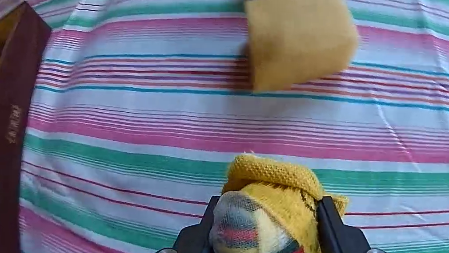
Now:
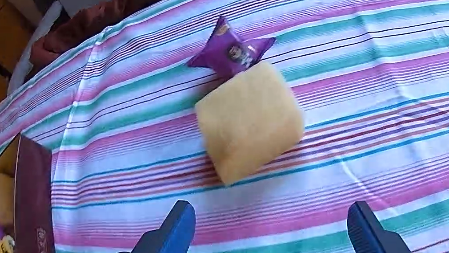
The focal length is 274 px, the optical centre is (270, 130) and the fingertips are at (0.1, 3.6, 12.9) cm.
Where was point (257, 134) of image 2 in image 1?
[308, 46]
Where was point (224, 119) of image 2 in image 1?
[276, 23]
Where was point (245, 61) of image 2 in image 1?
out of view
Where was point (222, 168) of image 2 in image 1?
[258, 70]
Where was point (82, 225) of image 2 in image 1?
[66, 109]
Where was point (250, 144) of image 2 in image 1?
[297, 55]
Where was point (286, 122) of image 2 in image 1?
[340, 45]
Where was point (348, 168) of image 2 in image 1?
[382, 112]
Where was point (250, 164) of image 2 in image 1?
[288, 77]
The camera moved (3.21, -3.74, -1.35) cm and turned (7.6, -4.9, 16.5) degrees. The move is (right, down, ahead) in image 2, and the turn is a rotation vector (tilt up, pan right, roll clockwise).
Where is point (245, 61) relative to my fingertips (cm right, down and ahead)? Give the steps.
In image 1: out of view, so can't triangulate
Depth: about 21.4 cm
Right of the camera = (x - centre x) * depth / focal length = (245 - 270) * 21.4 / 274 = -2.0 cm
Down from the camera = (y - centre y) * depth / focal length = (61 - 130) * 21.4 / 274 = -5.4 cm
From the fingertips = (right, down, depth) - fingertips = (-2.0, -5.4, 21.4) - (0.1, 3.6, 12.9) = (-2.1, -9.0, 8.5) cm
Between the fingers? no
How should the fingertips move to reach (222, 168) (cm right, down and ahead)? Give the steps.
In image 1: (258, 70)
Lens distortion: small
Without the rotation = (258, 70) rotated by (-7.6, 4.9, -16.5) degrees = (270, 109)
Shift in y = 109 - 168 = -59 px
Pixels from centre = 109 - 130 = -21 px
Depth = (focal length * move down - pixels from centre * move ahead) / shift = (274 * (-3.74) - (-21) * (-1.35)) / (-59) = (-1024.76 - 28.35) / (-59) = -1053.11 / (-59) = 17.8 cm
Right of the camera = (x - centre x) * depth / focal length = (222 - 270) * 17.8 / 274 = -3.1 cm
Down from the camera = (y - centre y) * depth / focal length = (168 - 130) * 17.8 / 274 = 2.5 cm
From the fingertips = (right, down, depth) - fingertips = (-3.1, 2.5, 17.8) - (0.1, 3.6, 12.9) = (-3.2, -1.1, 4.9) cm
Between the fingers? no
